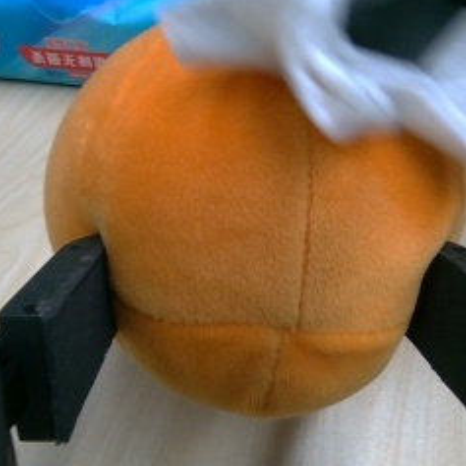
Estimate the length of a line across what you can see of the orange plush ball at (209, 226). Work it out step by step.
True span ~ 8.1 cm
Endpoints: (49, 156), (409, 314)
Span in pixels = sqrt((409 - 49)**2 + (314 - 156)**2) = 393 px
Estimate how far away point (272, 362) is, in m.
0.077
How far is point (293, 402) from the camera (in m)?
0.089
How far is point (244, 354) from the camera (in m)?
0.077
